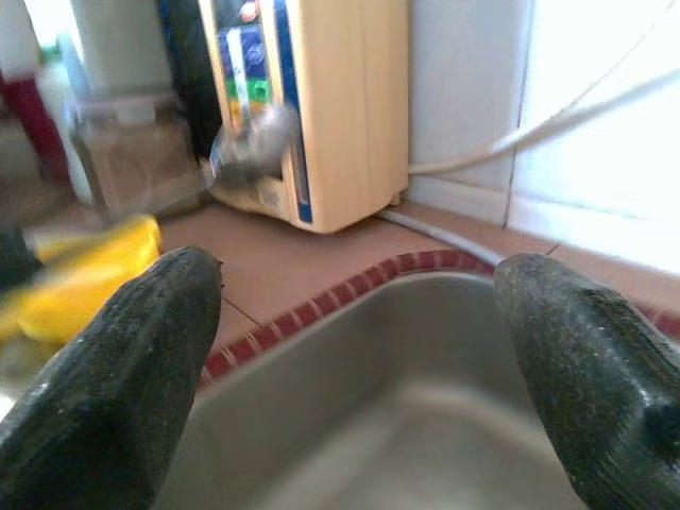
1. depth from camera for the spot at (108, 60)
443 mm
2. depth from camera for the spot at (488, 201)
436 mm
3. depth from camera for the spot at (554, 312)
74 mm
